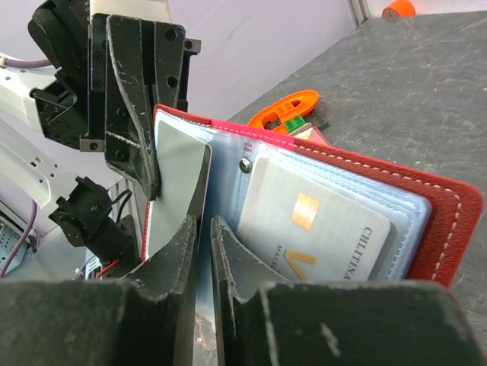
| end effector tip to the grey credit card at (183, 152) distance | 34 millimetres |
| end effector tip to the card holder at (454, 197) distance | 94 millimetres |
